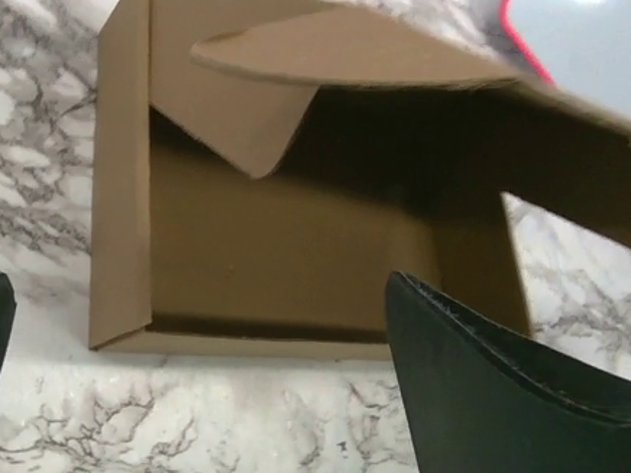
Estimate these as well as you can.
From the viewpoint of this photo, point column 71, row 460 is 270 millimeters away.
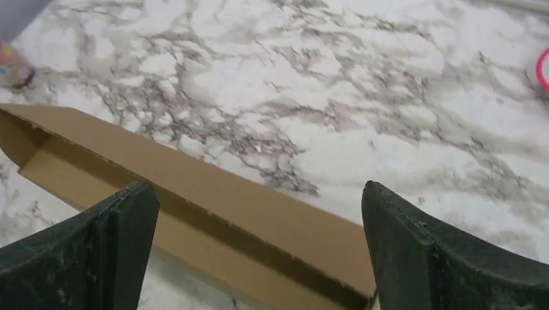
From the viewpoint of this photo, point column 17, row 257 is 81 millimeters away.
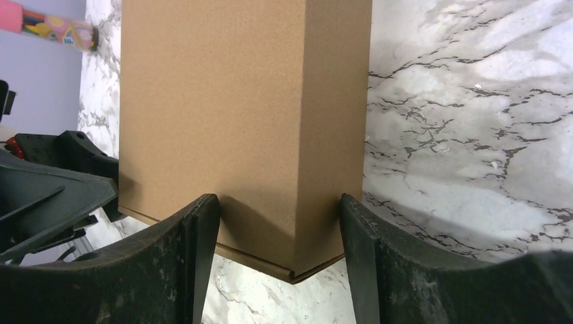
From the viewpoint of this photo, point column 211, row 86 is 156 millimeters away.
